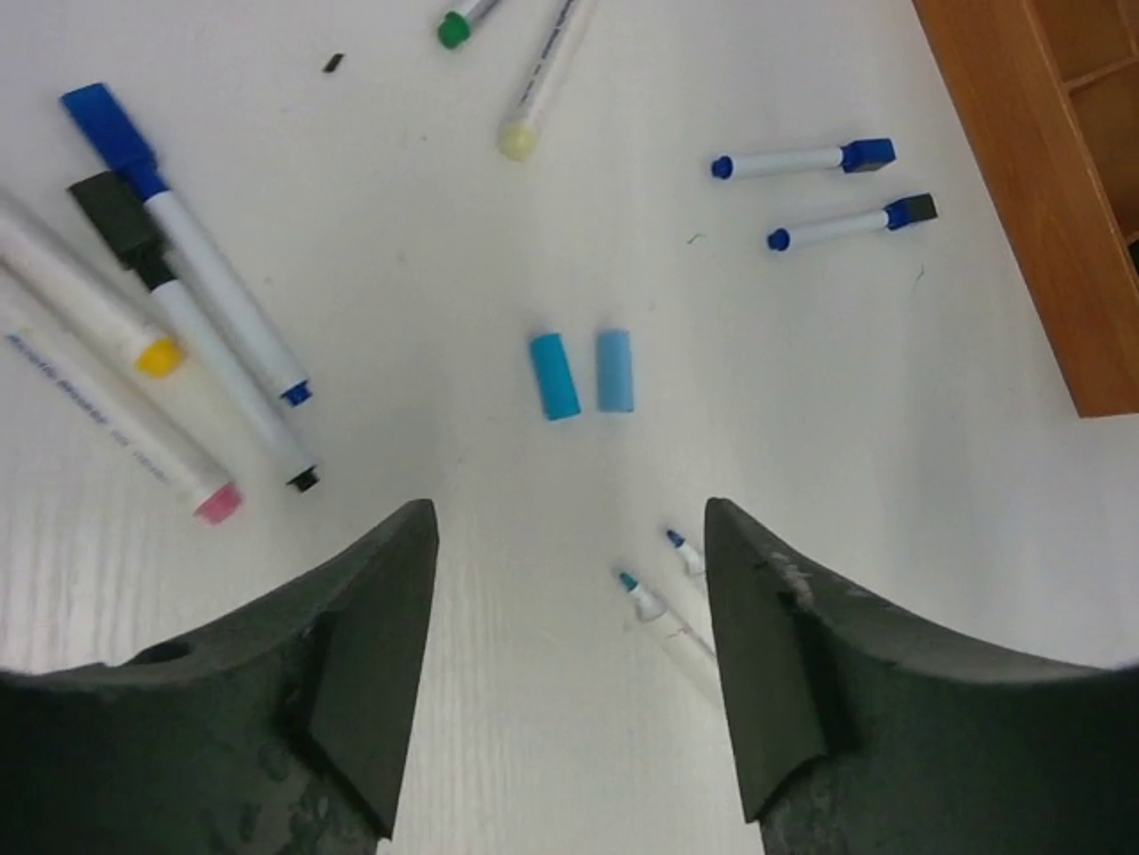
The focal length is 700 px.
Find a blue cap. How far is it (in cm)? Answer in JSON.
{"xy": [100, 116], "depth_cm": 19.2}
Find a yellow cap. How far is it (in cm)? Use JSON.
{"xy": [161, 357], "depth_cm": 19.4}
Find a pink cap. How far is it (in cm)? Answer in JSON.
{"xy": [223, 503], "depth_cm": 19.8}
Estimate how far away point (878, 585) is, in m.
0.31
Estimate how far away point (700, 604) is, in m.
0.27
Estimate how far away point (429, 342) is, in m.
0.24
